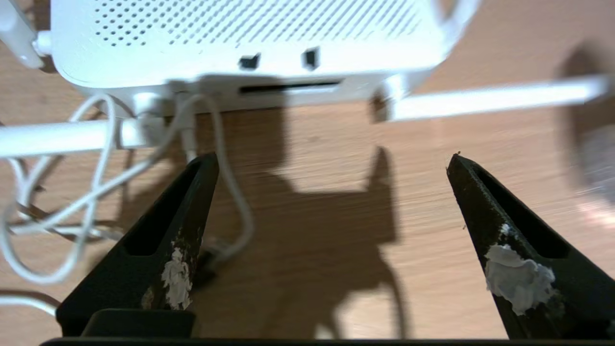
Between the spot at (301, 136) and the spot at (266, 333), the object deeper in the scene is the spot at (301, 136).
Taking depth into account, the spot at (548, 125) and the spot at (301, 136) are 16 centimeters apart.
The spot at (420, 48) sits 16 centimeters from the camera.
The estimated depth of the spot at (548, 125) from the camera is 20 centimeters.
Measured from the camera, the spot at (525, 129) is 20 centimeters away.
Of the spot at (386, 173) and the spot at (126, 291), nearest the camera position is the spot at (126, 291).
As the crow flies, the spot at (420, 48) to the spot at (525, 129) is 10 centimeters.
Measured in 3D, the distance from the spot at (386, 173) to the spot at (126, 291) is 14 centimeters.
